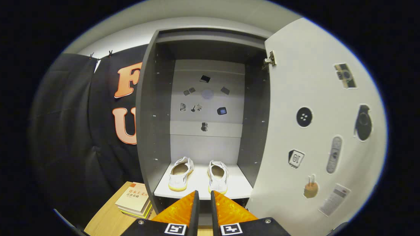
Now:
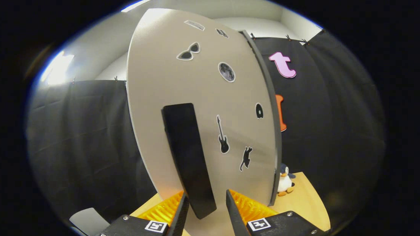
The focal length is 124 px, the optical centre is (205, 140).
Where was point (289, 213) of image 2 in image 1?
on the gripper
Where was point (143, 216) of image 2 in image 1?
on the gripper
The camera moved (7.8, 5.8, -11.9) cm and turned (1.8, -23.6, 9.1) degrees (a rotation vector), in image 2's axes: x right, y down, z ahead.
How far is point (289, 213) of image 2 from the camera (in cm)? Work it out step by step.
Match in image 1: it moves with the camera, so can't triangulate
Estimated depth ≈ 6.4 cm
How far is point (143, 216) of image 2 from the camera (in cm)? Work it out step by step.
Match in image 1: it moves with the camera, so can't triangulate
Estimated depth ≈ 7.9 cm
